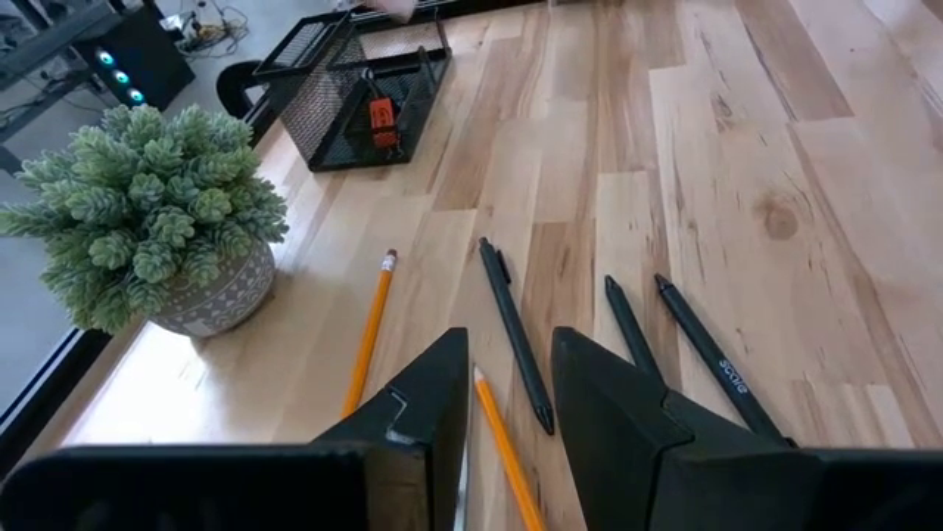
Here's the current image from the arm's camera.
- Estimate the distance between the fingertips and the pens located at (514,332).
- approximately 16.9 cm
